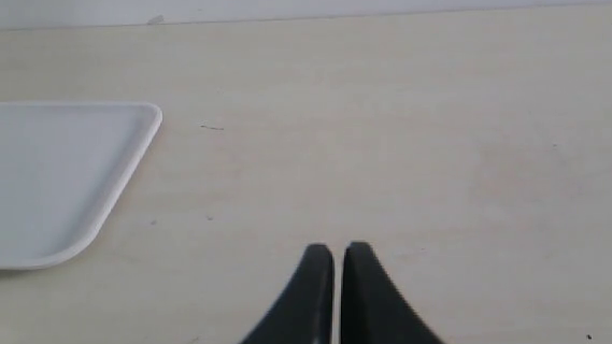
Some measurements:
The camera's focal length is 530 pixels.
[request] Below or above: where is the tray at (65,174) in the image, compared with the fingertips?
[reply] In the image, the tray at (65,174) is above the fingertips.
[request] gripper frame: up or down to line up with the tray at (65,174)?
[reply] Move the gripper down.
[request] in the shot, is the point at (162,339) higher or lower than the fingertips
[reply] In the shot, the point at (162,339) appears lower than the fingertips.
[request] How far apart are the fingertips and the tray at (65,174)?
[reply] 380 mm from the fingertips.
